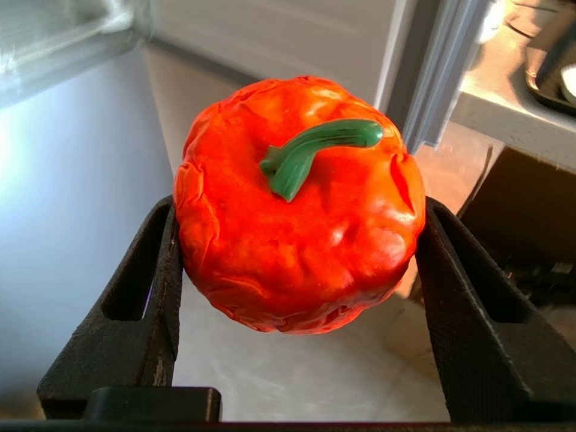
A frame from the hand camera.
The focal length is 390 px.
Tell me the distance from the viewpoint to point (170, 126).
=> About 88.0 centimeters from the camera.
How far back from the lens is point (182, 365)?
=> I'd say 106.4 centimeters.
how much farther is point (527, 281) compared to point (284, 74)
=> It's 66.8 centimeters deeper.
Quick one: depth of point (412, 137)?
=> 41.7 centimeters.
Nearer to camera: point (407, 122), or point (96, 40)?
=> Point (407, 122), by the look of it.
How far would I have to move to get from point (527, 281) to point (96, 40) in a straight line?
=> They're about 119.9 centimeters apart.
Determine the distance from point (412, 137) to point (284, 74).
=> approx 16.4 centimeters
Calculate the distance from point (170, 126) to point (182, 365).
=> Straight line: 65.0 centimeters.
